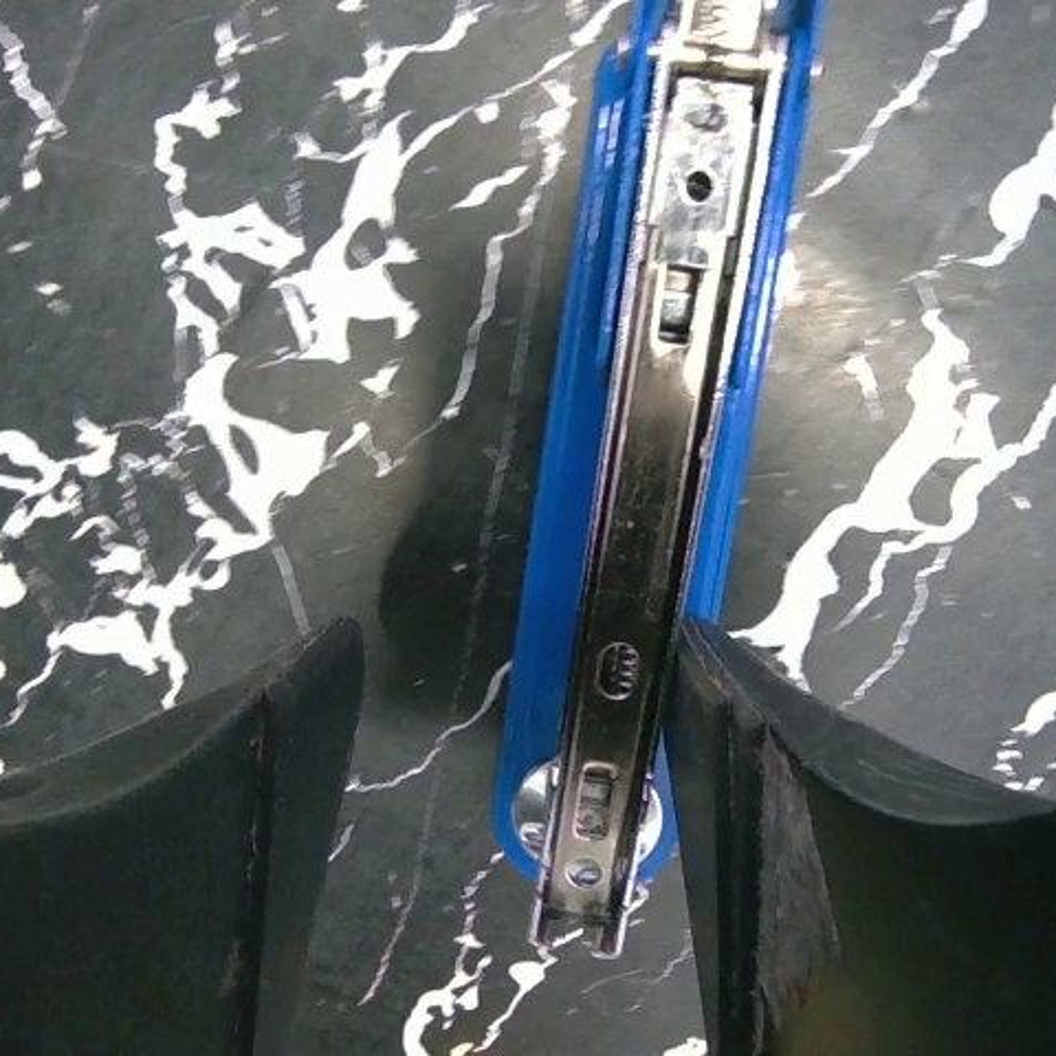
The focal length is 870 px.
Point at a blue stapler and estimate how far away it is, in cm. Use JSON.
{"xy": [705, 82], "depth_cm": 10.7}
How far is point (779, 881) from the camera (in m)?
0.081
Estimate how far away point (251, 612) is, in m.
0.167
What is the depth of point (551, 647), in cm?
14.1
